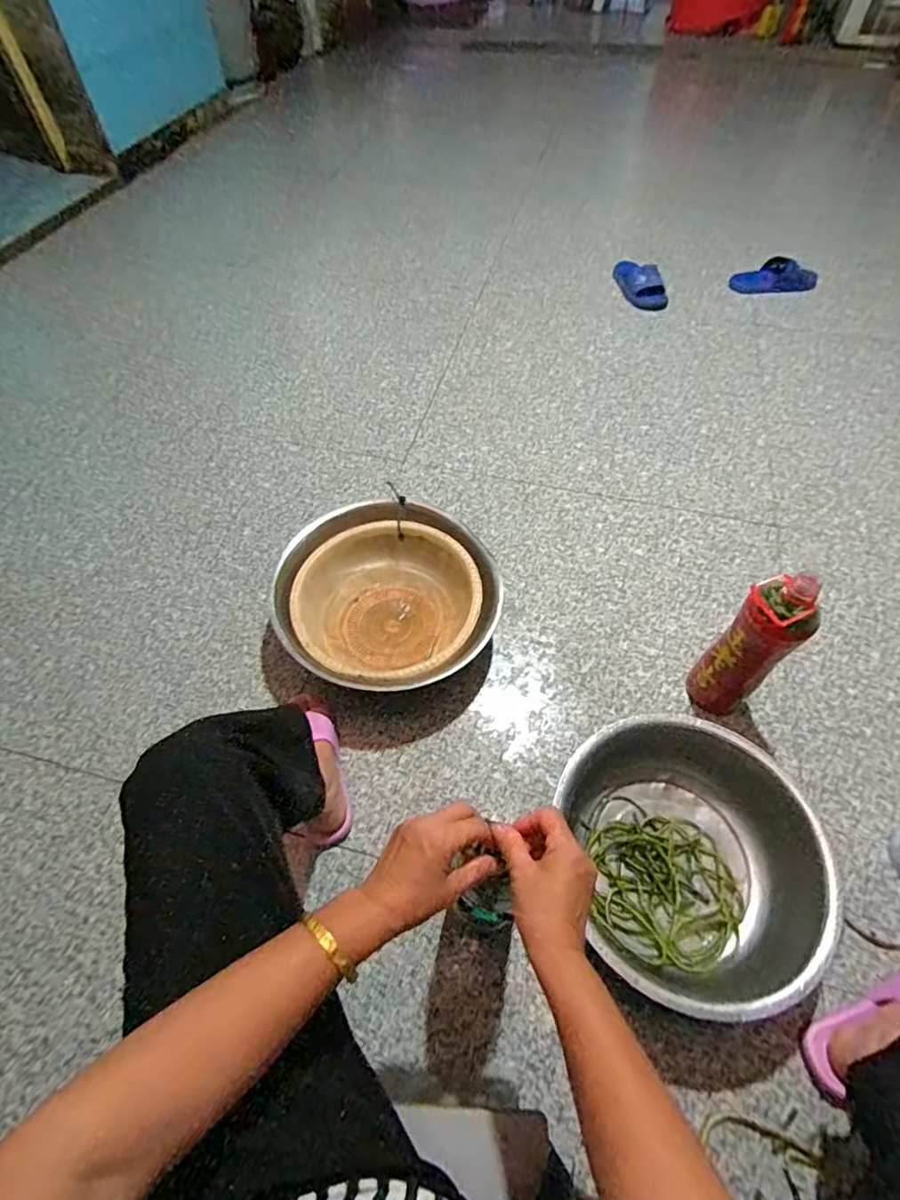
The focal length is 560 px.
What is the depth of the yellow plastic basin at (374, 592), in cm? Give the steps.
Edge pixels: (288, 602), (483, 602)
Actual size ≈ 33.3 cm
Size in the image = 483 − 288 = 195 px
Depth = focal length × actual size / size in the image = 560 × 33.3 / 195 = 95.6 cm
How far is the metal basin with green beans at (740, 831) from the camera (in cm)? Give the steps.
Edge pixels: (701, 718), (703, 1021)
Actual size ≈ 39.8 cm
Size in the image = √((703 − 701)² + (1021 − 718)²) = 303 px
Depth = focal length × actual size / size in the image = 560 × 39.8 / 303 = 73.6 cm
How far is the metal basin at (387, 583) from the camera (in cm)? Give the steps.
Edge pixels: (272, 594), (503, 594)
Actual size ≈ 39.3 cm
Size in the image = 503 − 272 = 231 px
Depth = focal length × actual size / size in the image = 560 × 39.3 / 231 = 95.3 cm
